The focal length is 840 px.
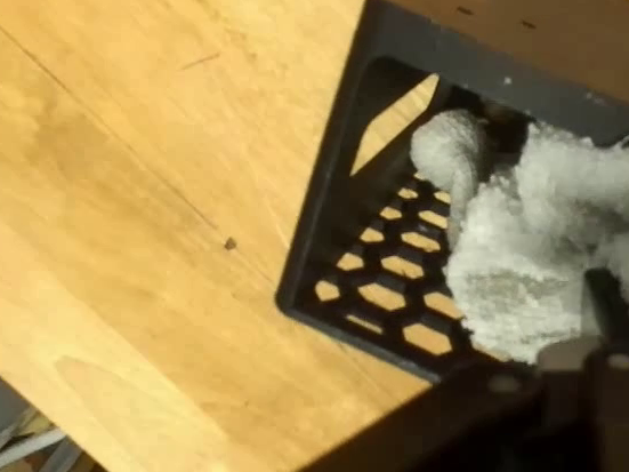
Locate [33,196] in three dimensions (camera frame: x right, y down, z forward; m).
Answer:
(-0.118, -0.018, 0.393)

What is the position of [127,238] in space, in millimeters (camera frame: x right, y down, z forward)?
(-78, 1, 383)

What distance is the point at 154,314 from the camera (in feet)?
1.292

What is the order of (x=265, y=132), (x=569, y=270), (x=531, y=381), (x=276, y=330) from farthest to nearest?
(x=276, y=330), (x=265, y=132), (x=569, y=270), (x=531, y=381)

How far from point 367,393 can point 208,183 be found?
111 mm

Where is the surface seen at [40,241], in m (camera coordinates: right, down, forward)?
(-0.118, 0.002, 0.402)

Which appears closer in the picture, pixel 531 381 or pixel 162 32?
pixel 531 381

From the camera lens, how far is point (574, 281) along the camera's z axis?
0.170 metres

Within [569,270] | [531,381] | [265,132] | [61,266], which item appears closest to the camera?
[531,381]

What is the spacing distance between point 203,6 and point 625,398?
0.256m

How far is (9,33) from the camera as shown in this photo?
1.198 feet

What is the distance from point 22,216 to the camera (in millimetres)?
400

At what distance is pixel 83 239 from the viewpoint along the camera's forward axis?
15.43 inches

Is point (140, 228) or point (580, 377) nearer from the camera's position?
point (580, 377)

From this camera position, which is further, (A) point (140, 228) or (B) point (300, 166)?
(A) point (140, 228)

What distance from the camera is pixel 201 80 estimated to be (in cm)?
33.9

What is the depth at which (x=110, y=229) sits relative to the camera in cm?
38.4

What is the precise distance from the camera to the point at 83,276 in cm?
40.0

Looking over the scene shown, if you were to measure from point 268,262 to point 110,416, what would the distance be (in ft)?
0.416

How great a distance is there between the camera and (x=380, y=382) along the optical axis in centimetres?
36.2

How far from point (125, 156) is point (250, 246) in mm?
63

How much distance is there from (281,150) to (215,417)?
0.453 feet

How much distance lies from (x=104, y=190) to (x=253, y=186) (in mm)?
69
